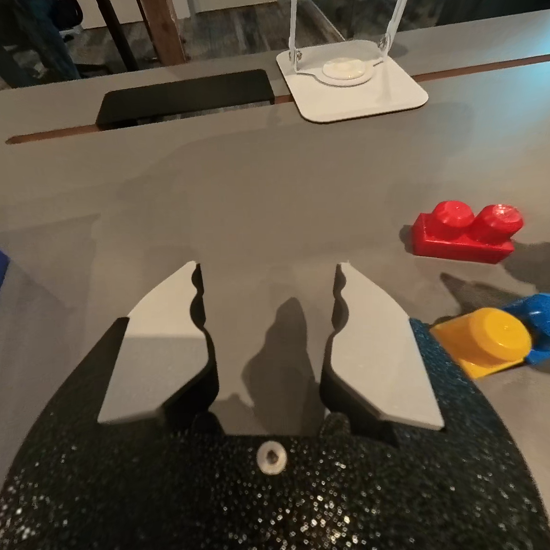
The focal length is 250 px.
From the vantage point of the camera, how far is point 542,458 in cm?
14.4

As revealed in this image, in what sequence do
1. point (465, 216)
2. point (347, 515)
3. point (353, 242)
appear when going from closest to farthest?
point (347, 515) → point (465, 216) → point (353, 242)

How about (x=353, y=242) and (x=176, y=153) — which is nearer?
(x=353, y=242)

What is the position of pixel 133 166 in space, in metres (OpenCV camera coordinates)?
(-0.169, -0.128, 0.302)

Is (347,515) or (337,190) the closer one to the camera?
(347,515)

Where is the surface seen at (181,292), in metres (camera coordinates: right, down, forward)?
(-0.038, 0.007, 0.100)

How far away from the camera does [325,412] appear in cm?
16.0

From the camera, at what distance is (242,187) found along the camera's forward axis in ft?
0.899

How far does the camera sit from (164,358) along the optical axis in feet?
0.239

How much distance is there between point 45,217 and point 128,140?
14.4 centimetres

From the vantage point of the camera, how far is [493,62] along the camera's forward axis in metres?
0.389

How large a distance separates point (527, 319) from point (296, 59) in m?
0.429

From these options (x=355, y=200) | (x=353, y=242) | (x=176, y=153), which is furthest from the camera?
(x=176, y=153)

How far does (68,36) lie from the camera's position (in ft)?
8.624

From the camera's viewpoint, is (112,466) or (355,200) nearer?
(112,466)

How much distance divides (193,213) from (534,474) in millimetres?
306

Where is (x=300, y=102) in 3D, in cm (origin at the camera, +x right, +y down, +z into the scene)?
(3.3, -23.1, 35.0)

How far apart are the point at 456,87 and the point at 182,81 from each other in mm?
400

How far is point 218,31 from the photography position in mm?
2486

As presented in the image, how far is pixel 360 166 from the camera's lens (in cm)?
28.4

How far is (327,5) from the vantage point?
2653 millimetres

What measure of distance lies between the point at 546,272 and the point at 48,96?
0.674 metres

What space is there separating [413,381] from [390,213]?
210 mm
